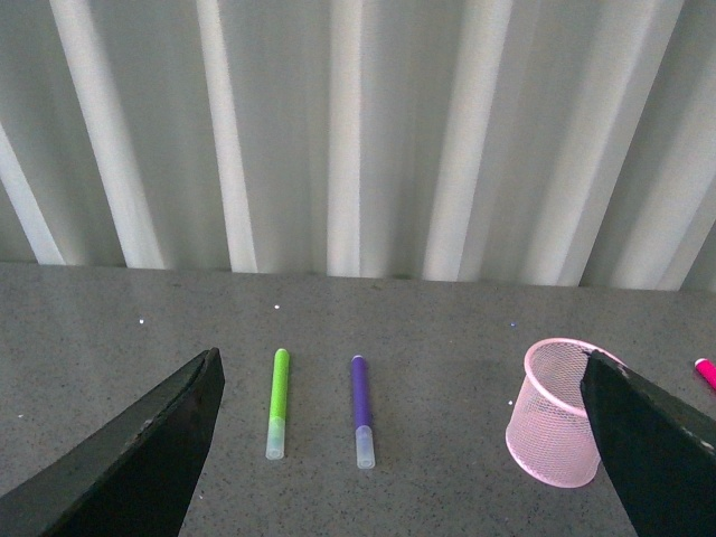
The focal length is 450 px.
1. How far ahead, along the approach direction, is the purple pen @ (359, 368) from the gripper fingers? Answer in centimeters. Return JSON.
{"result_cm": 29.2}
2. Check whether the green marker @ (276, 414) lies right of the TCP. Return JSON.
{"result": false}
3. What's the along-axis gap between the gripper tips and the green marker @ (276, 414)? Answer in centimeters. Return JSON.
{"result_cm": 22.8}
